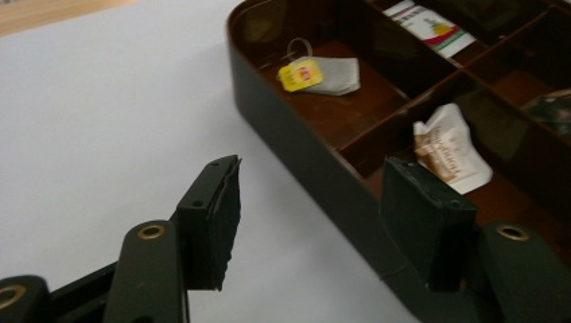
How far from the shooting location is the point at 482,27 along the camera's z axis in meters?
0.281

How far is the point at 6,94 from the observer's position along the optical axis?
8.72 inches

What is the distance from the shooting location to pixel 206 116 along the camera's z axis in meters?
0.224

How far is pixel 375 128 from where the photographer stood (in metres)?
0.170

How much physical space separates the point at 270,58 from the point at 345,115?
0.276 ft

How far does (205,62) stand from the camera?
0.830 feet

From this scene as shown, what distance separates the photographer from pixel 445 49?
27.3 centimetres

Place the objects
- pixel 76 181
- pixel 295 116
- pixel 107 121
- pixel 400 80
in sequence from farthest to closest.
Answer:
pixel 400 80 → pixel 107 121 → pixel 76 181 → pixel 295 116

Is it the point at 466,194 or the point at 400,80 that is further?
the point at 400,80

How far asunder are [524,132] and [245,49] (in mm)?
203

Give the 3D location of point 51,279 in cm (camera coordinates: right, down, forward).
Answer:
(-13.0, 6.6, 16.2)

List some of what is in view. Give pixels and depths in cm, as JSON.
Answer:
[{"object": "printed white packet", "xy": [431, 26], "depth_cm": 28.7}, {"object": "white-and-brown sachet", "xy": [451, 147], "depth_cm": 21.0}, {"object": "yellow tag", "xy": [300, 74], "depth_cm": 24.4}]

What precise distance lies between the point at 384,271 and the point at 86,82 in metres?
0.258

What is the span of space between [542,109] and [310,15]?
0.201 m

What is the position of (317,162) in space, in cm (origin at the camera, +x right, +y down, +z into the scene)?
(1.7, 0.0, 16.1)

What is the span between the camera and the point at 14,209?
0.588 ft

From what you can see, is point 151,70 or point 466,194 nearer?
point 466,194

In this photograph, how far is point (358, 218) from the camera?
0.507ft
